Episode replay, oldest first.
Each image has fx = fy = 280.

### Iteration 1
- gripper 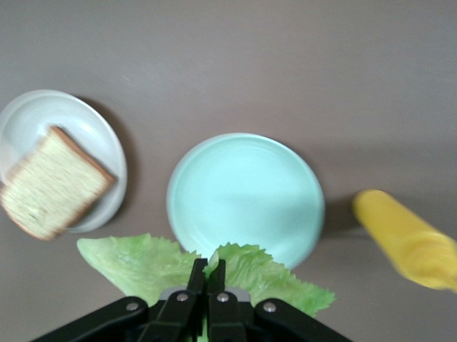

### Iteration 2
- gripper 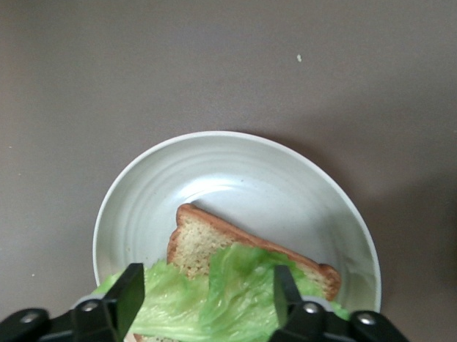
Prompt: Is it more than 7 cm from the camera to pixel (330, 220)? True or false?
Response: true

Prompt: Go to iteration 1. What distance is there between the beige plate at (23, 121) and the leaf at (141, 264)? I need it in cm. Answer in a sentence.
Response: The distance of the beige plate at (23, 121) from the leaf at (141, 264) is about 37.3 cm.

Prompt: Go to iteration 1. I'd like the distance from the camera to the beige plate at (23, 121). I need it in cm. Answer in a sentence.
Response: Seen from the camera, the beige plate at (23, 121) lies at a depth of 40.4 cm.

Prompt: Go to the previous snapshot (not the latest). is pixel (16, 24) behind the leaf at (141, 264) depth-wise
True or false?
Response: true

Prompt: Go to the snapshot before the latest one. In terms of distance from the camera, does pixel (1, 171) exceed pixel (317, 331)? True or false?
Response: true

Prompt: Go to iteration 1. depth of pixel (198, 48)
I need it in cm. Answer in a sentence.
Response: The z-distance from the camera to pixel (198, 48) is 35.9 cm.

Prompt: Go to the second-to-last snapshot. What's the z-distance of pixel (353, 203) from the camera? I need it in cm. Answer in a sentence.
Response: The range from the camera to pixel (353, 203) is 36.9 cm.

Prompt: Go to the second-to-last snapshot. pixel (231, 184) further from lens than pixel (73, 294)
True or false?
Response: false

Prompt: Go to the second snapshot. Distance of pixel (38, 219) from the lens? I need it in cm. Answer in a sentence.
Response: The distance from the camera to pixel (38, 219) is 26.0 cm.

